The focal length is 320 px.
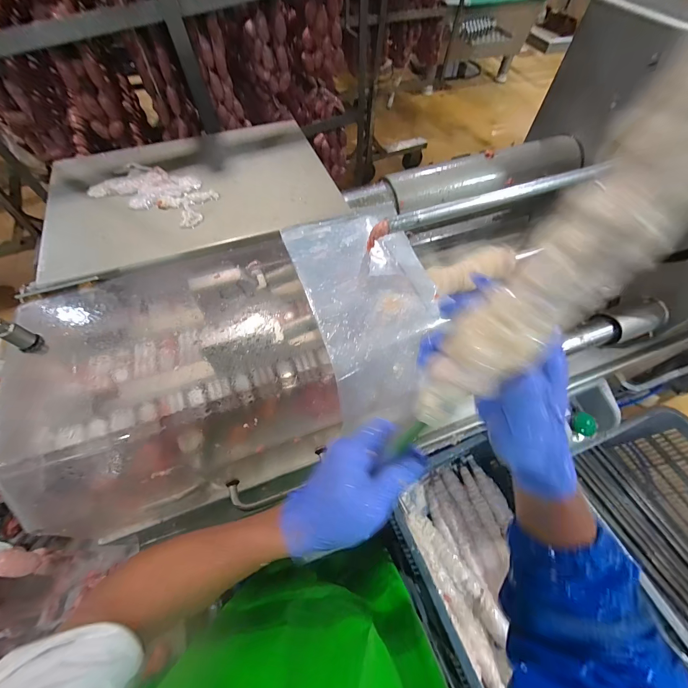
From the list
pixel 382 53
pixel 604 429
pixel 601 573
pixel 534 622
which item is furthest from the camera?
pixel 382 53

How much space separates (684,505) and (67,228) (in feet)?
5.01

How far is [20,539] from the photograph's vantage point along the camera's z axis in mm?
695

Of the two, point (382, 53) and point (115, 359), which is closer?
point (115, 359)

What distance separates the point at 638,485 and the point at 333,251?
3.655 feet

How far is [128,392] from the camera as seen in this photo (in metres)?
0.41

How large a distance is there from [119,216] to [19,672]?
0.58 meters

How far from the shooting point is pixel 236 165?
0.62 meters

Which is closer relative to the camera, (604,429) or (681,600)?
(604,429)

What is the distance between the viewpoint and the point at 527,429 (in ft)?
0.65

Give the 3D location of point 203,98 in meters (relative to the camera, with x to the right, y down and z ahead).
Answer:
(-0.406, -0.703, 0.901)

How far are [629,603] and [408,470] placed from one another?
0.20 metres

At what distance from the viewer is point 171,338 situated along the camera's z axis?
440 mm

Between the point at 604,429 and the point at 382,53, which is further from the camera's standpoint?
the point at 382,53

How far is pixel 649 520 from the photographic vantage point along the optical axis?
89.7cm

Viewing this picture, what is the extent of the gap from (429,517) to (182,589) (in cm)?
75.0

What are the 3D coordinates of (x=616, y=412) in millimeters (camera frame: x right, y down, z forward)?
(566, 144, 675)

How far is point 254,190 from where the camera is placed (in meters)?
0.58

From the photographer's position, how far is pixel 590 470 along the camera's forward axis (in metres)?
0.94

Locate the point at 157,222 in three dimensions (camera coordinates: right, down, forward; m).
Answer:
(-0.313, -0.202, 0.522)

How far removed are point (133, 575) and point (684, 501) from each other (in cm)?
123.2

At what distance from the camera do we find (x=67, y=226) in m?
0.52

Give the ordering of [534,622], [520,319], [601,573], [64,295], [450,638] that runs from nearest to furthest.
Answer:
[520,319] < [601,573] < [534,622] < [64,295] < [450,638]
